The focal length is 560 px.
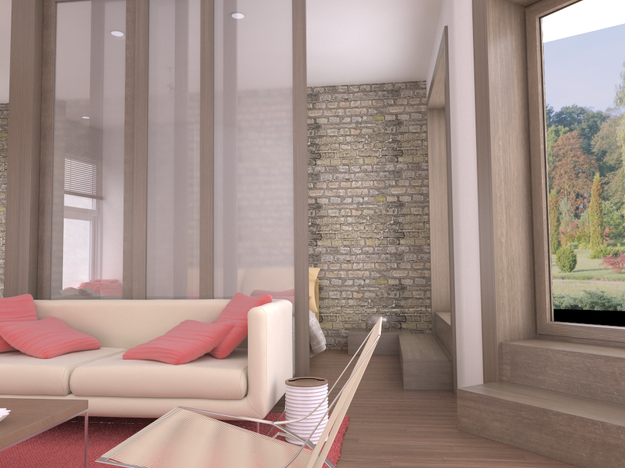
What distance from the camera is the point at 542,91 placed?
376 centimetres

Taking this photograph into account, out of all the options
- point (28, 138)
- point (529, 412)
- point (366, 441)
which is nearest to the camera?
point (529, 412)

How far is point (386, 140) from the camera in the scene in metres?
6.81

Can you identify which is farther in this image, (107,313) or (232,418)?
(107,313)

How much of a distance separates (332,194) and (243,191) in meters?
2.87

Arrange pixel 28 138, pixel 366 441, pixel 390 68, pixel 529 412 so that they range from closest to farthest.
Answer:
pixel 529 412
pixel 366 441
pixel 28 138
pixel 390 68

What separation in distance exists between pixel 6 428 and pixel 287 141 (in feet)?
8.66

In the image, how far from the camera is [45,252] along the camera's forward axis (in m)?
4.35

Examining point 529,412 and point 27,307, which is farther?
point 27,307

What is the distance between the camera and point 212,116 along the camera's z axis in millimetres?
4142

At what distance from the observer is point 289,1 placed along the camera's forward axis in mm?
4134

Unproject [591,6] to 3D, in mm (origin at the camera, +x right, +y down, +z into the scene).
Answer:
(1736, -1414, 3474)

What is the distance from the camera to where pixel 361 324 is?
22.0 feet

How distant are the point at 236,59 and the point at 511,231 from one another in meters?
2.32

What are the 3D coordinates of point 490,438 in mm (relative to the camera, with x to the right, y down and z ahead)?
(988, 1131, 3094)

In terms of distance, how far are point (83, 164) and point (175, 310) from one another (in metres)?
1.47

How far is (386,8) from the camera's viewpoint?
16.1 ft

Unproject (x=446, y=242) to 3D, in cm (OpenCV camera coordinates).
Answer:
(149, 10, 621)

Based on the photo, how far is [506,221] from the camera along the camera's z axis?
365 cm

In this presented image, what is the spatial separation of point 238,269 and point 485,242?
172 centimetres

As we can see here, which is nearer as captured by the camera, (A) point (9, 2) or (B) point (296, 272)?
(B) point (296, 272)

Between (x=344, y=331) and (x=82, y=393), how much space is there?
13.3 ft

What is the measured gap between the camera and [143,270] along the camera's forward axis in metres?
4.19
